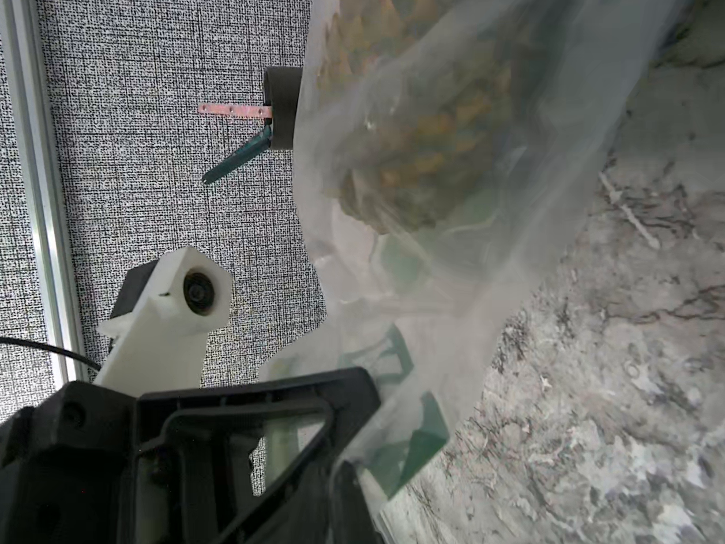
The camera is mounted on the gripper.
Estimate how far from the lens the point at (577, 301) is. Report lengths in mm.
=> 185
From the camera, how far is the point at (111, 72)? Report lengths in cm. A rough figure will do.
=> 49
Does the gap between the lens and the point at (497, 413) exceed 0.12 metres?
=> yep
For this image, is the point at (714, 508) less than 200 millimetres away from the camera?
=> yep
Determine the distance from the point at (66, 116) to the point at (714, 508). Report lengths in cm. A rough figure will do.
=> 67
